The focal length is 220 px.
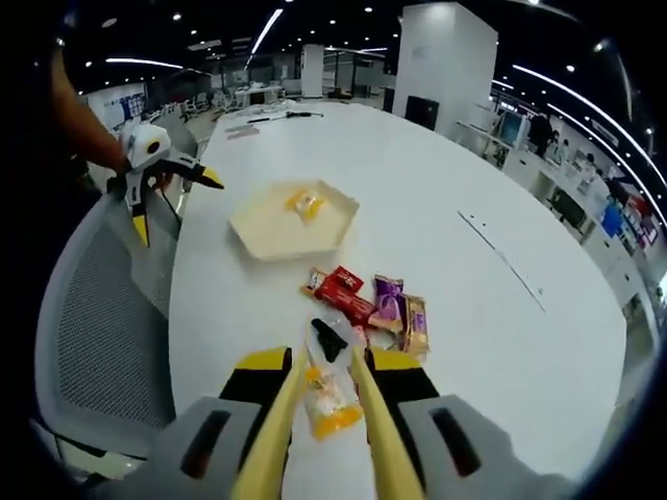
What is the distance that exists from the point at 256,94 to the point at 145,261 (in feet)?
18.28

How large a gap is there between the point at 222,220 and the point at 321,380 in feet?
1.09

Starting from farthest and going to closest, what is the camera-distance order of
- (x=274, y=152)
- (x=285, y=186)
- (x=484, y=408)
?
(x=274, y=152) > (x=285, y=186) > (x=484, y=408)

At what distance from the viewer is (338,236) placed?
348 mm

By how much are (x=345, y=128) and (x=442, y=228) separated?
714mm

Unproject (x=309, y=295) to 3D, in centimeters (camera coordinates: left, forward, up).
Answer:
(2.6, 27.9, -5.5)

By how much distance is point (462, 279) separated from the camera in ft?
1.00

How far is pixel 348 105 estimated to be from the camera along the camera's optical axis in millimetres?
1455

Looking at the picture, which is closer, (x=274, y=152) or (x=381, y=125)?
(x=274, y=152)

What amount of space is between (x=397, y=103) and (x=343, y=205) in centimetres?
331.0

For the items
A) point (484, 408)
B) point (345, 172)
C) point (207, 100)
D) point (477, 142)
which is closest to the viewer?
point (484, 408)

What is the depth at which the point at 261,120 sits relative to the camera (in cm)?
97.3

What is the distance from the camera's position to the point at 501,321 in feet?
0.81

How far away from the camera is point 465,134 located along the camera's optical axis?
221.8 cm

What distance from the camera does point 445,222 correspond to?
0.41m

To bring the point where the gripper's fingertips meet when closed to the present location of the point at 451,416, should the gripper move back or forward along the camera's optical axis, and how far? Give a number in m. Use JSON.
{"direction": "back", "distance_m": 0.080}

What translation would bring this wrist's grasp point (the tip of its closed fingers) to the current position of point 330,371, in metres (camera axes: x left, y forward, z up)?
(0.010, 0.075, -0.067)

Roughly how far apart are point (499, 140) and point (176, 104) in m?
7.59

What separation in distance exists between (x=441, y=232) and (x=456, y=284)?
0.408 feet

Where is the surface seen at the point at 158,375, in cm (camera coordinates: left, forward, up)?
(21.3, 17.9, -15.4)

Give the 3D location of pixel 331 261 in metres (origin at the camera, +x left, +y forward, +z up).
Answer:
(-0.004, 0.322, -0.013)

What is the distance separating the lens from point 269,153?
61.8cm

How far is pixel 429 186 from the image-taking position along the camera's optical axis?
1.680ft

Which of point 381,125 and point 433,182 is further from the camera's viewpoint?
point 381,125

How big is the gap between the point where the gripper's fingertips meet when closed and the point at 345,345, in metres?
0.10

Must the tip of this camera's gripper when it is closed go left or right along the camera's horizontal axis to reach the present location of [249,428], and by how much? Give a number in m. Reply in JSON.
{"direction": "left", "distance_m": 0.035}

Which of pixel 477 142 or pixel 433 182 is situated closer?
pixel 433 182
